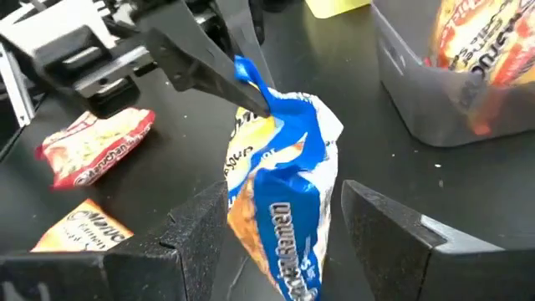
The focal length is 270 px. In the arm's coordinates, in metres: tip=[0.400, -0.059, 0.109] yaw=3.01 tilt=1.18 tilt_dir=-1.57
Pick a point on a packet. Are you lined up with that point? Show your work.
Packet: at (281, 164)
Going straight down, the gripper lands at: (299, 213)
Gap right in the picture ≈ -0.004 m
Gap up in the picture ≈ 0.016 m
Picture right, in the arm's axes = (cos(yaw), sin(yaw)) = (cos(3.01), sin(3.01)) = (-0.991, 0.131)
Picture up, in the arm's axes = (-sin(yaw), cos(yaw)) = (-0.131, -0.991)
Move = gap right × picture right + gap up × picture up = -0.004 × (-0.991, 0.131) + 0.016 × (-0.131, -0.991) = (0.002, -0.016) m
Target = tip + move = (0.400, -0.059) + (0.002, -0.016) = (0.402, -0.075) m
Length of the move = √(0.002² + (-0.016)²) = 0.016 m
Lined up (within 0.02 m)? 0.016 < 0.02, so yes
